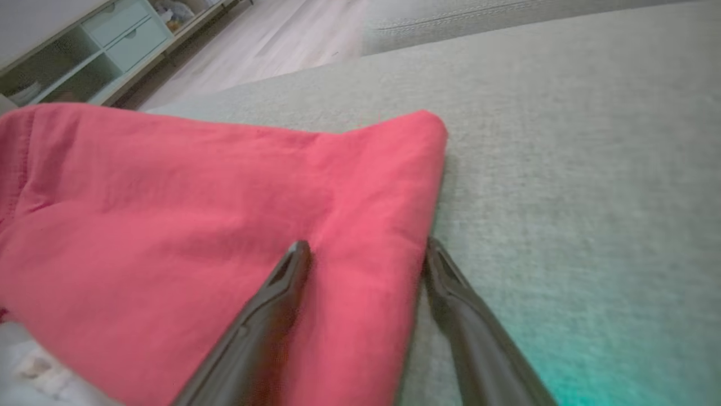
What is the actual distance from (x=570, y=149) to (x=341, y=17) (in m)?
1.69

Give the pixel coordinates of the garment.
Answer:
(196, 225)

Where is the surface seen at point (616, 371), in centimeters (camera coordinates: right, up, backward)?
(6.2, -3.6, -6.5)

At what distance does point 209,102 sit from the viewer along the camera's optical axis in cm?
29.2

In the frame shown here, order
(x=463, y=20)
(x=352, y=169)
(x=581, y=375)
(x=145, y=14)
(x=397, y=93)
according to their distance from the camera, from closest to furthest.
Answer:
(x=581, y=375) → (x=352, y=169) → (x=397, y=93) → (x=463, y=20) → (x=145, y=14)

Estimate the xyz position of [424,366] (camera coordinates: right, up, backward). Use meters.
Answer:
(0.018, -0.041, -0.079)

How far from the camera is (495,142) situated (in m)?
0.12

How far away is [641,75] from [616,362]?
0.13 m

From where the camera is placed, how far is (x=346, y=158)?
12.4 centimetres

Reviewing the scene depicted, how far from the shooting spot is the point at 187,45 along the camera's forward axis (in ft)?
7.14

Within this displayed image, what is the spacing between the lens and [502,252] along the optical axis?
9.0cm

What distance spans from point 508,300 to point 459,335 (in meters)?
0.02

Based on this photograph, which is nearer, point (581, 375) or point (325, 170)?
point (581, 375)

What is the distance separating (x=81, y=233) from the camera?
4.34 inches

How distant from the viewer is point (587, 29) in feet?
0.53

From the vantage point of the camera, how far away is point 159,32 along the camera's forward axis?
1694 mm

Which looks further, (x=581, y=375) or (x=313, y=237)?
(x=313, y=237)

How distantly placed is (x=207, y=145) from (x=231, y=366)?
0.11 metres
